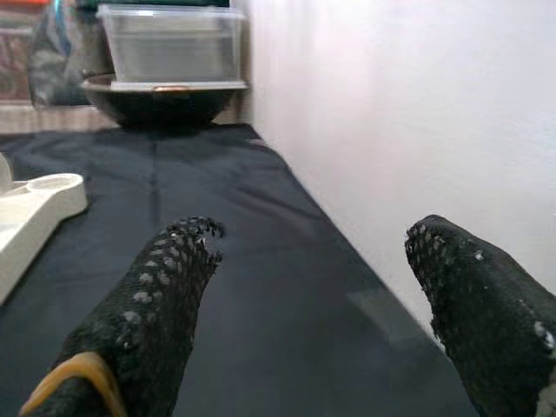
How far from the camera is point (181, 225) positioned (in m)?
0.09

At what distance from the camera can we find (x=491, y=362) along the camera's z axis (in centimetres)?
6.6

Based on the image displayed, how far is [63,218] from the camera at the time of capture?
1.549ft

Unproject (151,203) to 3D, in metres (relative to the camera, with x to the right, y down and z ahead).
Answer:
(-0.200, 0.000, 0.535)

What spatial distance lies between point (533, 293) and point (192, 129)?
82.7 cm

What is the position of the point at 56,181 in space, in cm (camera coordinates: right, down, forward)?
(-32.2, -3.2, 49.4)

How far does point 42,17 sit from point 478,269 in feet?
4.14

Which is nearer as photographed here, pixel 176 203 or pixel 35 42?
pixel 176 203

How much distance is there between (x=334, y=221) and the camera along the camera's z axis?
1.665ft

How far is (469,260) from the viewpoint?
0.243ft

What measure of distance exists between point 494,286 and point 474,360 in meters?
0.02

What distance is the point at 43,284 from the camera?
14.22 inches

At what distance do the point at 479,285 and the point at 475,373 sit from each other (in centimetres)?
1.8

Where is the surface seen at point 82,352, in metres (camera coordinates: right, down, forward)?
(-0.032, 0.024, 0.055)

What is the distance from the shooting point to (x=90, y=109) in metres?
0.94

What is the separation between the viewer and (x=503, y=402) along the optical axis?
0.06 m

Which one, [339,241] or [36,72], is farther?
[36,72]

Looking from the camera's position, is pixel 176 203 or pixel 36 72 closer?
pixel 176 203

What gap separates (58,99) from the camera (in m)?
1.01

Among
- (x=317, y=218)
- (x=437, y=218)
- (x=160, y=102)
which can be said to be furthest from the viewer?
(x=160, y=102)

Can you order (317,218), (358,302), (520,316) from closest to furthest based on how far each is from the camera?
1. (520,316)
2. (358,302)
3. (317,218)

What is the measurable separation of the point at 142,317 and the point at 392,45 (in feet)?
1.15

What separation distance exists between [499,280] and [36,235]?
18.31 inches
